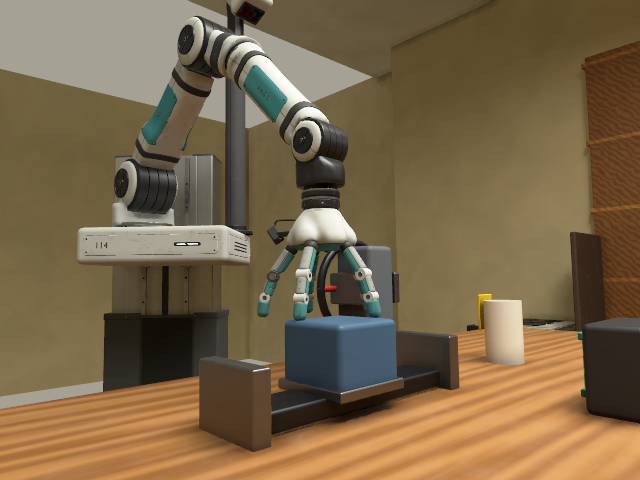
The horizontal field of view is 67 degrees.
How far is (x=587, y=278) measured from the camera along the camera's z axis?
2560mm

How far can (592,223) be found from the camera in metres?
2.858

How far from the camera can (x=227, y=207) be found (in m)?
1.222

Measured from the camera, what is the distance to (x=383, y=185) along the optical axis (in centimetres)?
454.3

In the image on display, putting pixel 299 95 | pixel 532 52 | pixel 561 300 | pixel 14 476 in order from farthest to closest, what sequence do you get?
1. pixel 532 52
2. pixel 561 300
3. pixel 299 95
4. pixel 14 476

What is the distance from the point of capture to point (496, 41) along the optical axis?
335.6cm

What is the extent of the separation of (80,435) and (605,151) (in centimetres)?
300.8

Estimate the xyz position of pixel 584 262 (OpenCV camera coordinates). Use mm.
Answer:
(1402, 119, 2546)

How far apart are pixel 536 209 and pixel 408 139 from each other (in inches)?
47.38

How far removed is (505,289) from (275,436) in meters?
3.007

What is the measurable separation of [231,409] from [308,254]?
9.52 inches

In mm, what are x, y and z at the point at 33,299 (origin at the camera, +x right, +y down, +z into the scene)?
(-2655, 551, 4450)

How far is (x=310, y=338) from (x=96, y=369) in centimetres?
486.8

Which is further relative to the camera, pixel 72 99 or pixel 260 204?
pixel 260 204

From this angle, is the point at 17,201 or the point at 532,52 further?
the point at 17,201

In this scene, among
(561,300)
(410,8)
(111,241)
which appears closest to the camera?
(111,241)

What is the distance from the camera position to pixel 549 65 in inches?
121.31

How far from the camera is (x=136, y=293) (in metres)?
1.221

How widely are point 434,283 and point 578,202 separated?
1153mm

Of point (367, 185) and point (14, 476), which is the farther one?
point (367, 185)

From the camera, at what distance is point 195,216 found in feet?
4.037

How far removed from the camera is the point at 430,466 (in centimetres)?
43.4

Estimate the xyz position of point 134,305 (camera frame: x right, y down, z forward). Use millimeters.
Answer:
(-471, 166, 1219)
